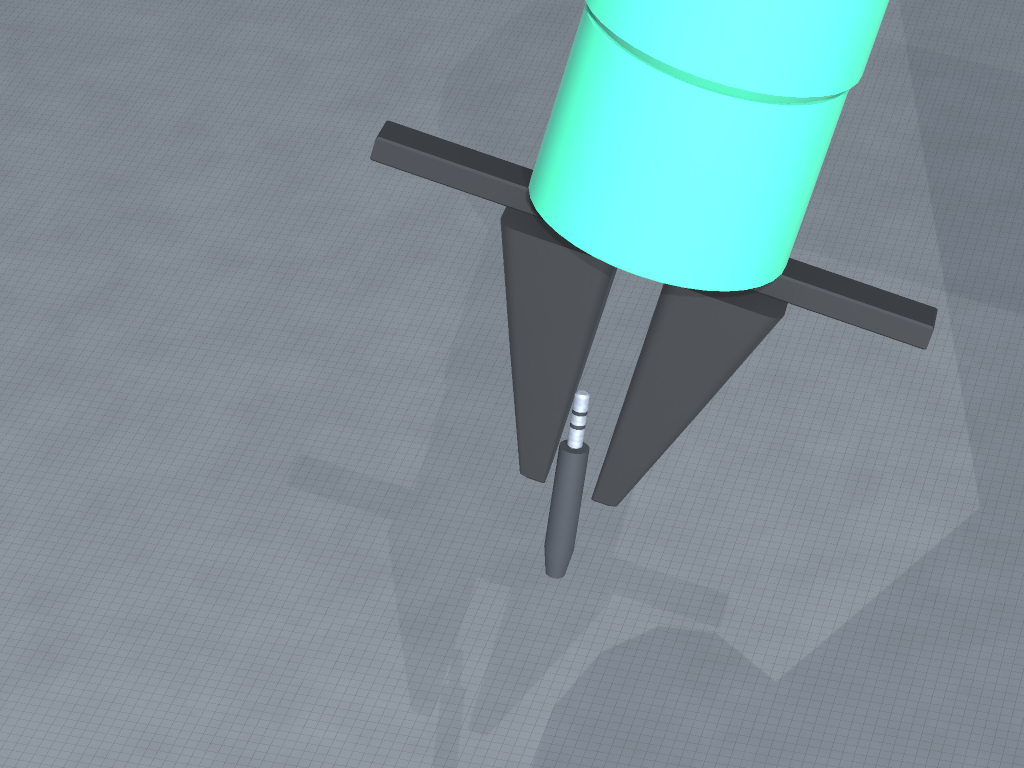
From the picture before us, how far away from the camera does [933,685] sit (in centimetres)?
265.9

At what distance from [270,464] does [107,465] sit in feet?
0.442

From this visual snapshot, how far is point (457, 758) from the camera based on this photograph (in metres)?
2.601

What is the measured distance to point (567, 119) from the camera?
0.758 meters

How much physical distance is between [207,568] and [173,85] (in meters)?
0.772

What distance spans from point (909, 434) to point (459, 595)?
16.72 inches

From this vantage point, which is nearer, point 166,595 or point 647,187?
point 647,187

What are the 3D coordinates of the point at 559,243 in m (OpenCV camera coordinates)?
(0.010, -0.031, 0.773)

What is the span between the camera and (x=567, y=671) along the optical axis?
2681mm

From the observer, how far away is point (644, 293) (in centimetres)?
310.8

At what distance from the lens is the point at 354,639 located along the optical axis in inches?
106.99

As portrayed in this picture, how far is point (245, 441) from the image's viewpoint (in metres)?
2.936

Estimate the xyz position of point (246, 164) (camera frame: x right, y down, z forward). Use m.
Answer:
(-0.249, -0.205, 3.301)

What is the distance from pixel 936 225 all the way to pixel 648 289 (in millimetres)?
281

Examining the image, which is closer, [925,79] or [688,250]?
[688,250]

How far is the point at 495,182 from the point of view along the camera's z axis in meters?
0.779

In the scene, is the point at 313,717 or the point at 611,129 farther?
the point at 313,717
